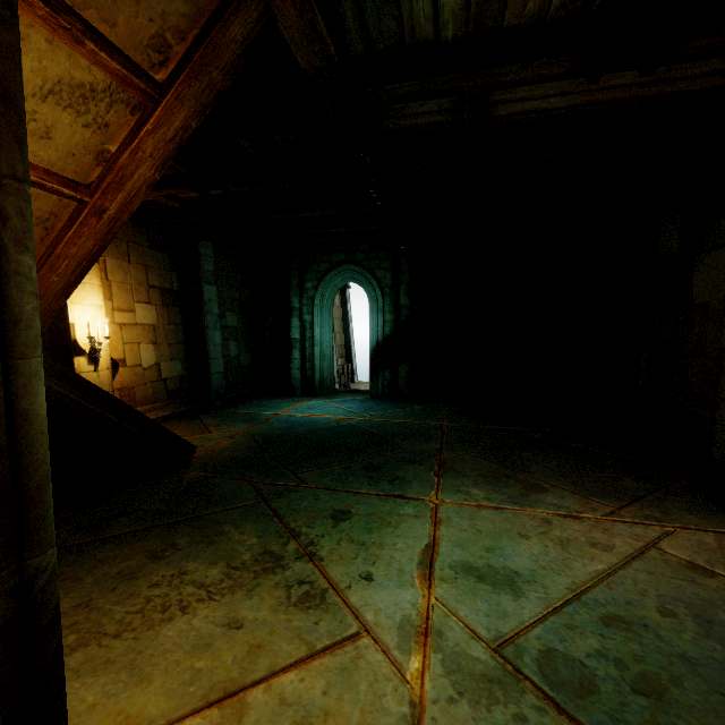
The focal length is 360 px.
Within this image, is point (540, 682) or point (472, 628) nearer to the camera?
point (540, 682)

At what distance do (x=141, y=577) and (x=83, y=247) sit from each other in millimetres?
2992

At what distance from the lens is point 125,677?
90.0 inches

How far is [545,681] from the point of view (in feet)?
7.46

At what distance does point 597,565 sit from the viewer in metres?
3.40

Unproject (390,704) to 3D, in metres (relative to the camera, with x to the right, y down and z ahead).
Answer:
(0.16, 2.01, 2.13)

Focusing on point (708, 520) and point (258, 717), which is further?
point (708, 520)

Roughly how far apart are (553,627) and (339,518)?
230cm

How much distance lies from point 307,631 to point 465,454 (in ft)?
14.6

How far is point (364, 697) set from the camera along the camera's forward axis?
2172mm

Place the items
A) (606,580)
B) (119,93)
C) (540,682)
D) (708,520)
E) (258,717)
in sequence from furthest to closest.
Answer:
(708,520), (606,580), (119,93), (540,682), (258,717)

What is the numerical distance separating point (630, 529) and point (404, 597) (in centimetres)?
283

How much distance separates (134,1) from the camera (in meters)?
2.27

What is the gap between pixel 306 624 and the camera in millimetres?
2707

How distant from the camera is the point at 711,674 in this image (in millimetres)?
2322

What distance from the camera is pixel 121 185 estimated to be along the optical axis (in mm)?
3047

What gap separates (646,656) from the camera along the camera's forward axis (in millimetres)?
2451

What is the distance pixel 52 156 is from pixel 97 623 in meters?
3.46

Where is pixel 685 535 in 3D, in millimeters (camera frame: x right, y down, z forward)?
(3501, 1870, 3924)

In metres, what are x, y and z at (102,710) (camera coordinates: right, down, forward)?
(-1.50, 2.01, 2.09)

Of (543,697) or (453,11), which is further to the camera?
(453,11)

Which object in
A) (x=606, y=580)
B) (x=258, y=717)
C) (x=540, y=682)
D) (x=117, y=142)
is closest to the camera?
(x=258, y=717)

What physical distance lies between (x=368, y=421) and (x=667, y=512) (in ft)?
18.6
